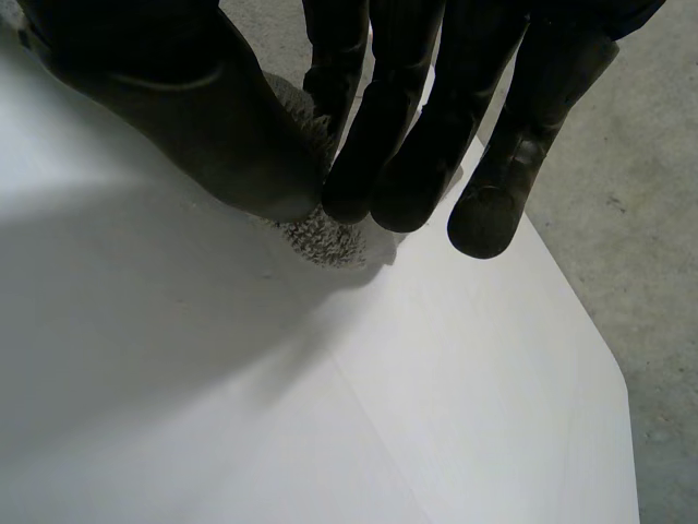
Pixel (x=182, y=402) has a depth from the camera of 13.5 cm.
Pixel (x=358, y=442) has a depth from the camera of 17.9 cm.
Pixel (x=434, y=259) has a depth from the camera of 31.1 cm.
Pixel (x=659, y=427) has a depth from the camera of 63.1 cm.
